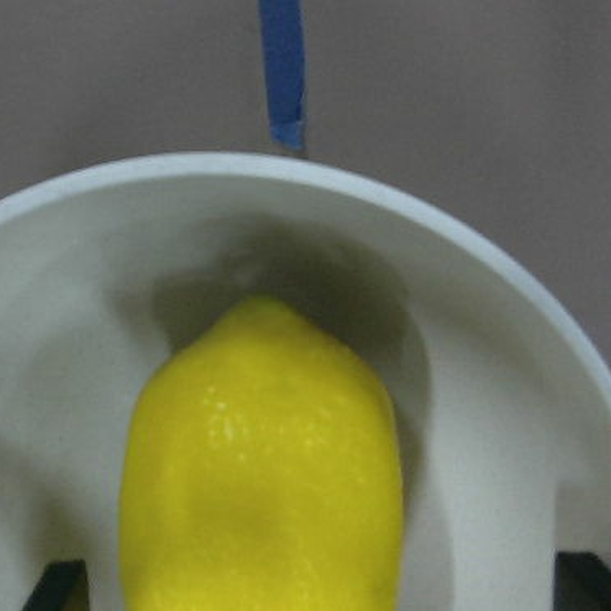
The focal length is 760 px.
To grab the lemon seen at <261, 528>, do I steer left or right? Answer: Left
